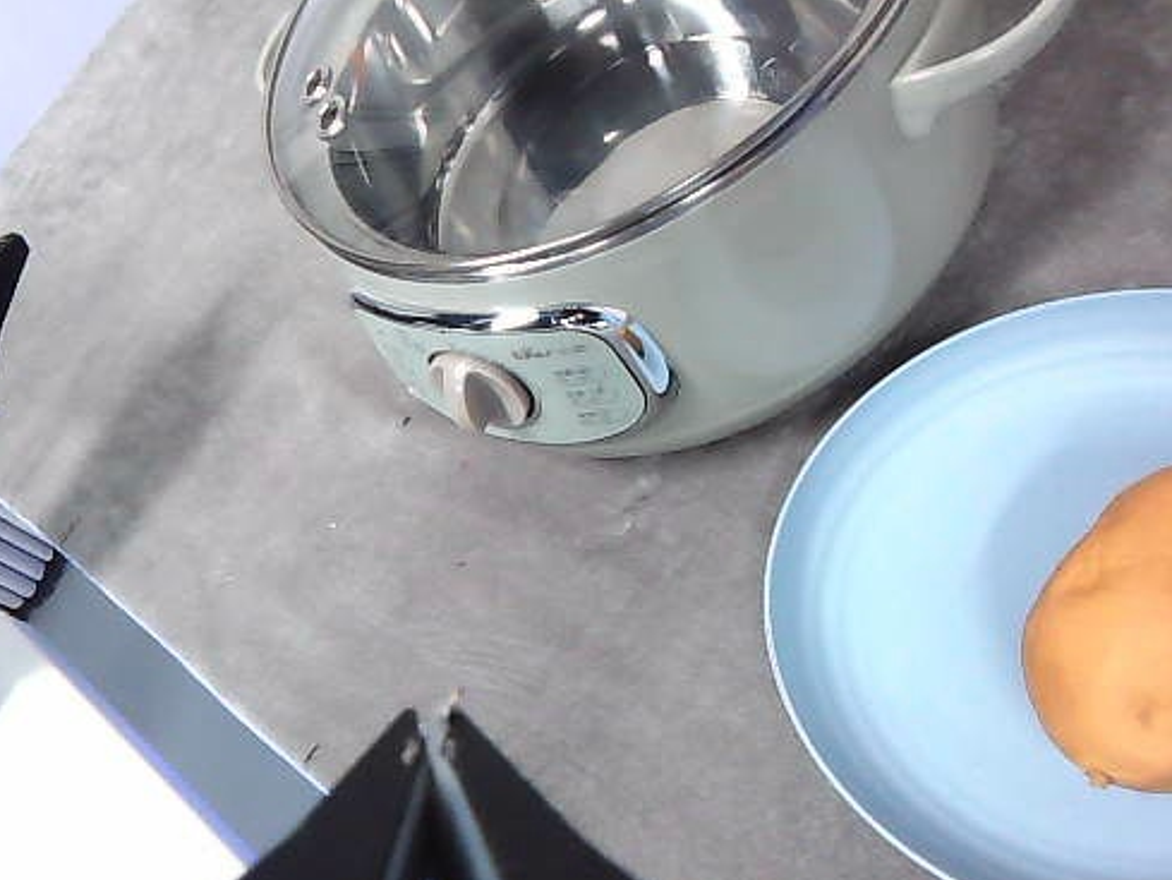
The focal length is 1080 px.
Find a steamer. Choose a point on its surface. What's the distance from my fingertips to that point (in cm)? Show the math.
Where the fingertips would meet: pixel (430, 737), depth ≈ 13.4 cm
Steamer: pixel (698, 315), depth ≈ 33.5 cm
Forward = object depth − fingertip depth = 33.5 − 13.4 = 20.1 cm
Right of the fingertips ≈ 8.3 cm
Down from the fingertips ≈ -9.2 cm
Total distance = √(forward² + right² + down²) = √(20.1² + 8.3² + (-9.2)²) = 23.6 cm
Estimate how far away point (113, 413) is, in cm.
61.1
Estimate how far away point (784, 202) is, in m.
0.31
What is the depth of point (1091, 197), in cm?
39.1
